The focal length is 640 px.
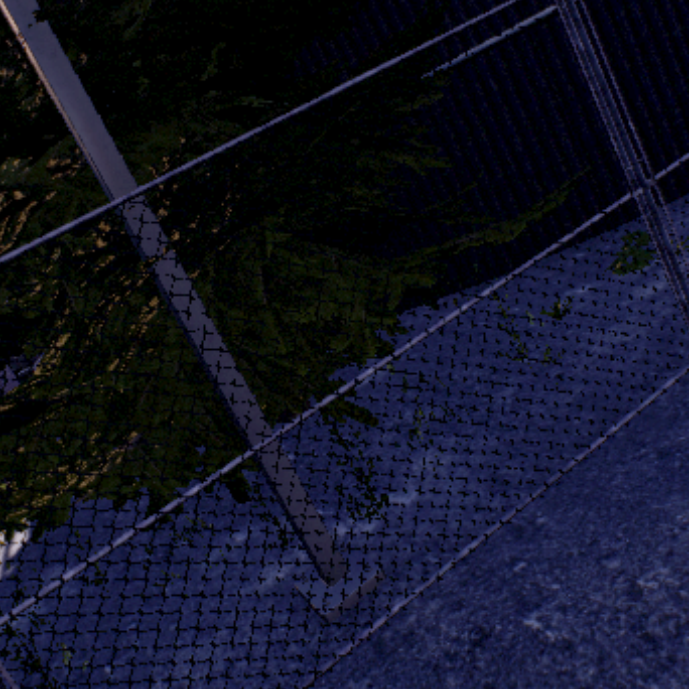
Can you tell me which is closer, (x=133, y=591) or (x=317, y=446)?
(x=133, y=591)

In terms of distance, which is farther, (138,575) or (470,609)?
(138,575)

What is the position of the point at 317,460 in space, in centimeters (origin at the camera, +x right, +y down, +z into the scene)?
(-33, 117, 682)

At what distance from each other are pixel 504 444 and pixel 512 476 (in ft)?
1.56

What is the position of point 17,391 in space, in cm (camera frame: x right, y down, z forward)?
(-369, 52, 686)

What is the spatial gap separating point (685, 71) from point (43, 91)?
26.5 ft

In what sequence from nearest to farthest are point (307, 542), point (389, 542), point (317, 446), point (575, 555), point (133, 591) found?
1. point (575, 555)
2. point (307, 542)
3. point (389, 542)
4. point (133, 591)
5. point (317, 446)

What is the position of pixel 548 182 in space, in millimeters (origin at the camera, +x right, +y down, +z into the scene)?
(2694, -2237, 8999)

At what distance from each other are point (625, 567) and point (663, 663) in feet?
1.86

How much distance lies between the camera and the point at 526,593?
4.07 m

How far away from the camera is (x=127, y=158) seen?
5.49 metres

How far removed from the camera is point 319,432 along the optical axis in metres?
7.43

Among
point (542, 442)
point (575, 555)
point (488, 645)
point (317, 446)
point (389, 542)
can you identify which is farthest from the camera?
point (317, 446)

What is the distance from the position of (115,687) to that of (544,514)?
133 inches

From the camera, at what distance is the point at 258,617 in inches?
193

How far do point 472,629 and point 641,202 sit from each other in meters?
3.16

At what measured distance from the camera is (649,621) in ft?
11.9

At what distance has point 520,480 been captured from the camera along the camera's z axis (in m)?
4.58

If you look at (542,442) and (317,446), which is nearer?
(542,442)

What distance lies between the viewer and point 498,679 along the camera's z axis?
376 cm

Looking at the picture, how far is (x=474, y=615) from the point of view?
4.08 metres

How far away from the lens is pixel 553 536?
4388 mm

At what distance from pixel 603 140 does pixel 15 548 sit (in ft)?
31.2
